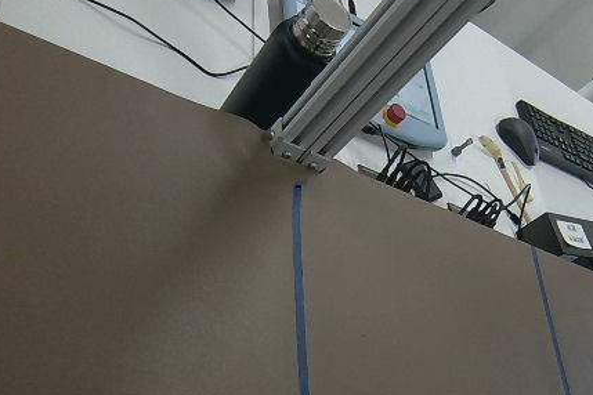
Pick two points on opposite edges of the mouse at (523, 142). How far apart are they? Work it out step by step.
Real size ≈ 10.3 cm
Edge pixels: (502, 119), (538, 157)
Size in the image = √((538 − 502)² + (157 − 119)²) = 52 px
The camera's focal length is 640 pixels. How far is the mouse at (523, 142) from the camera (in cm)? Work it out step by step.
Depth = focal length × real size ÷ size in the image = 640 × 10.3 ÷ 52 = 126.8 cm
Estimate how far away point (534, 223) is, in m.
1.088
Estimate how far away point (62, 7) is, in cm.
72.2
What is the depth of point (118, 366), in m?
0.469
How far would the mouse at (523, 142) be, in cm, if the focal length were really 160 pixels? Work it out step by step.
Depth = focal length × real size ÷ size in the image = 160 × 10.3 ÷ 52 = 31.7 cm
